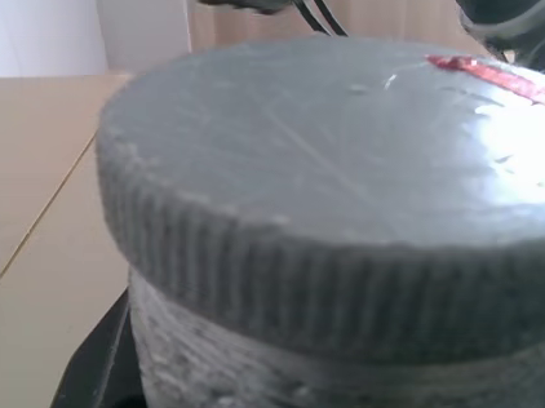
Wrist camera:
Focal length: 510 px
> The spot at pixel 351,306 — depth?
Approximately 0.049 metres.
> The spot at pixel 190,165 — depth?
Approximately 0.055 metres.
> The spot at pixel 1,252 — depth?
Approximately 0.373 metres.
> The spot at pixel 385,191 — depth?
Approximately 0.053 metres.
> The spot at pixel 57,173 — depth?
Approximately 0.474 metres.
